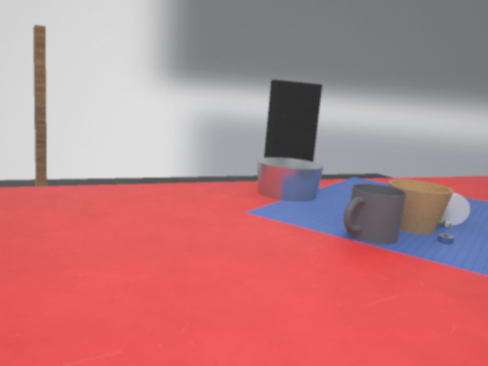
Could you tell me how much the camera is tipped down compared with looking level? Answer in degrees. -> 12
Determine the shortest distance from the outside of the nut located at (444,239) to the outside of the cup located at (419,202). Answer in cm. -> 2
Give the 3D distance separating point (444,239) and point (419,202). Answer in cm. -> 6
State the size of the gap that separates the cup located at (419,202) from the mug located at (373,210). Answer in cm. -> 2
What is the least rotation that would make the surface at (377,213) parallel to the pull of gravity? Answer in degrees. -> 1
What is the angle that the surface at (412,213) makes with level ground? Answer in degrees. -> 75
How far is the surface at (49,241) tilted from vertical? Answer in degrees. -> 90
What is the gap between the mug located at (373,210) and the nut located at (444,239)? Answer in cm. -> 6
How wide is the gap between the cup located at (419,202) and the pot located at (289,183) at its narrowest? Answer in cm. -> 15
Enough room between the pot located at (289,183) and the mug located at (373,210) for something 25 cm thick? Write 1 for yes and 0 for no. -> 0
